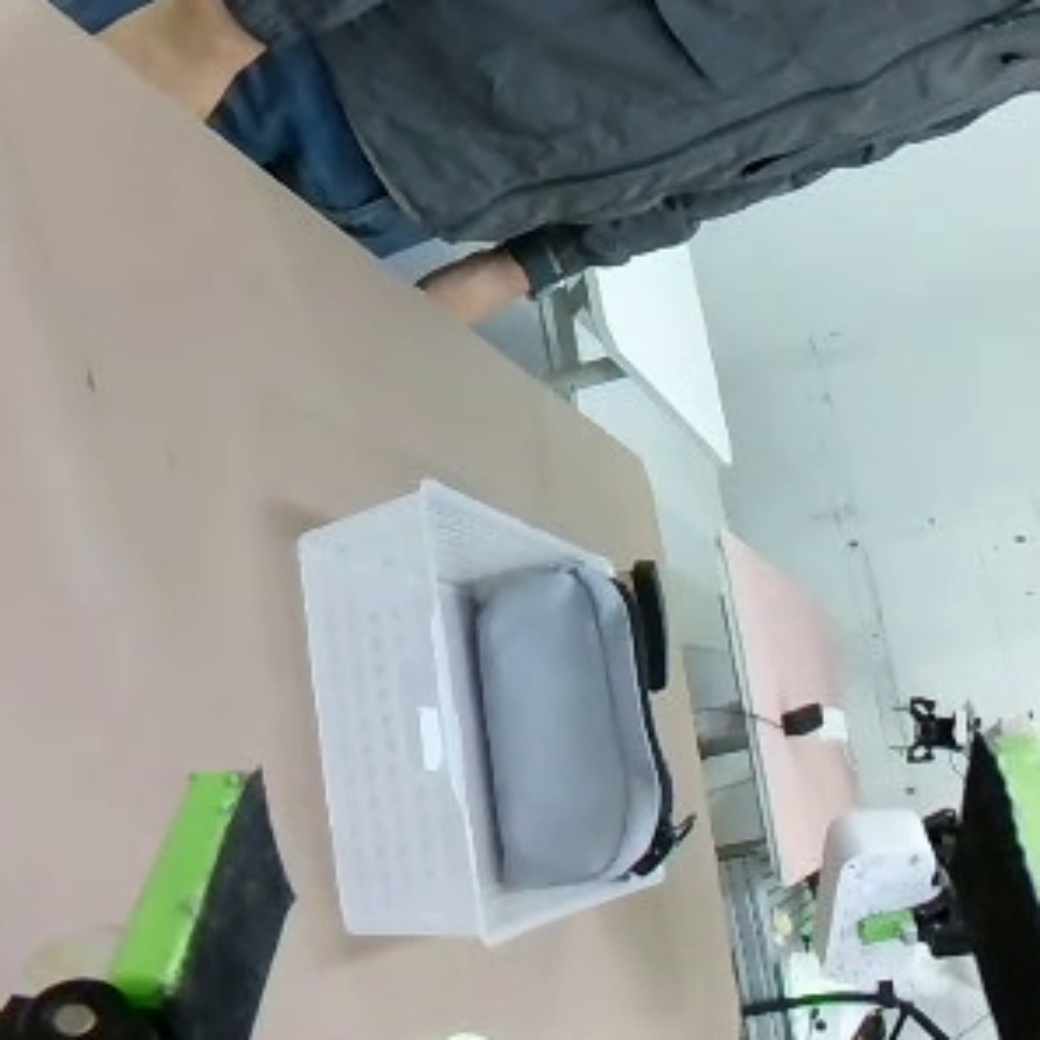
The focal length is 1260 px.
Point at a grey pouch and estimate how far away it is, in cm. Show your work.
Pixel: (558, 733)
Endpoints: (556, 562), (598, 885)
Apparent span = √((598 - 556)² + (885 - 562)²) = 326 px
True span ≈ 19.1 cm
Depth = focal length × true span / apparent span = 1260 × 19.1 / 326 = 73.8 cm
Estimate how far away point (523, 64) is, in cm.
73.4
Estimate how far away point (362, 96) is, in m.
0.760
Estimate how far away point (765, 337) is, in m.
3.988
